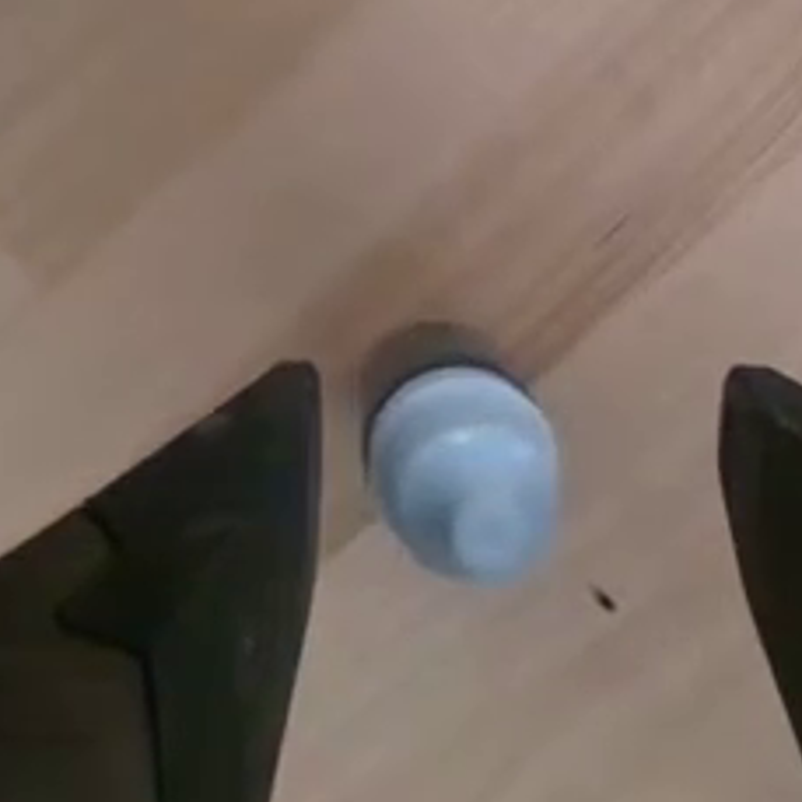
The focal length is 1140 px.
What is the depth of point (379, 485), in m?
0.111
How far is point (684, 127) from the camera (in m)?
0.125
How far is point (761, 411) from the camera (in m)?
0.097
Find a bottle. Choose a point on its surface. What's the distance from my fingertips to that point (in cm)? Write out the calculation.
Where the fingertips would meet: at (525, 456), depth ≈ 10.9 cm
Bottle: at (460, 439), depth ≈ 10.6 cm
Forward = object depth − fingertip depth = 10.6 − 10.9 = -0.3 cm
Right of the fingertips ≈ -0.6 cm
Down from the fingertips ≈ -0.2 cm
Distance = √(forward² + right² + down²) = √((-0.3)² + (-0.6)² + (-0.2)²) = 0.7 cm
